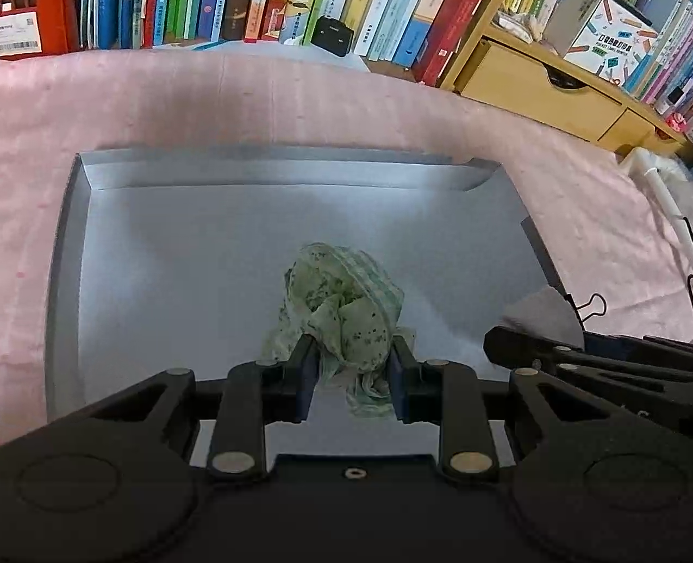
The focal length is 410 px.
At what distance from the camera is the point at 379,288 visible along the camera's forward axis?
152 millimetres

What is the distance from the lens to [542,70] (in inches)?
13.62

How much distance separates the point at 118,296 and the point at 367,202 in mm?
165

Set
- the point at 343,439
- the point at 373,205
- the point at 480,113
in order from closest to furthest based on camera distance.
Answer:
the point at 343,439 < the point at 373,205 < the point at 480,113

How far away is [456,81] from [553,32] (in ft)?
0.469

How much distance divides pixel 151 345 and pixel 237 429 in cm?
13.3

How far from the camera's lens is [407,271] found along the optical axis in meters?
0.251

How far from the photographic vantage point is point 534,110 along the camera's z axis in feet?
1.290

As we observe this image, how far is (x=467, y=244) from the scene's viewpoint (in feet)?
0.911

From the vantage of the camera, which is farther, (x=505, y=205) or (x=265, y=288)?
(x=505, y=205)

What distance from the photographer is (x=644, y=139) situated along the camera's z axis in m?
0.440

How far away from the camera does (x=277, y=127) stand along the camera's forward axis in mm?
284

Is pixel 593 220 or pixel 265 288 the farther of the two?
pixel 593 220

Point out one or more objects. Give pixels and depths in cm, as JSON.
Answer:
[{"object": "flat grey tray", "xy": [86, 285], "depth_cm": 18.4}]

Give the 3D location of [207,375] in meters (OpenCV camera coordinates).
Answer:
(-0.067, 0.046, 0.185)

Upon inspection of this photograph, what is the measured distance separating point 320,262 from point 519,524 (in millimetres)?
127

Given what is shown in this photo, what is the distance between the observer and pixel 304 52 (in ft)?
1.152

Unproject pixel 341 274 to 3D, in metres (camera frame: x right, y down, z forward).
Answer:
(-0.002, -0.003, 0.156)
